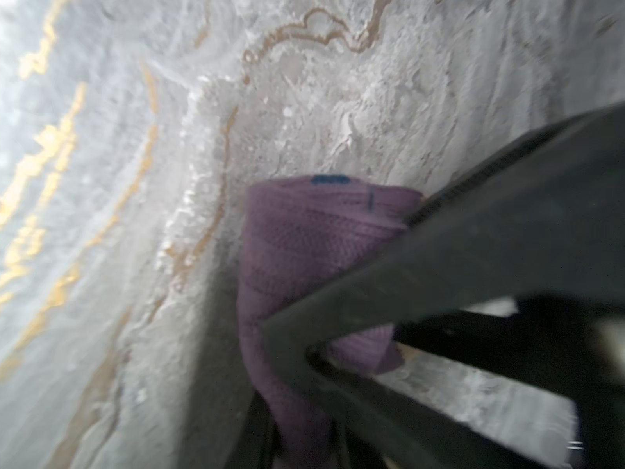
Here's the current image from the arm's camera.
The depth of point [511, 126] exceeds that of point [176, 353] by 9.3 centimetres.
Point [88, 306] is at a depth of 6.9 centimetres.
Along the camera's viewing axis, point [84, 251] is 6.7 centimetres out.
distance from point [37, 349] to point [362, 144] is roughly 12.1 centimetres
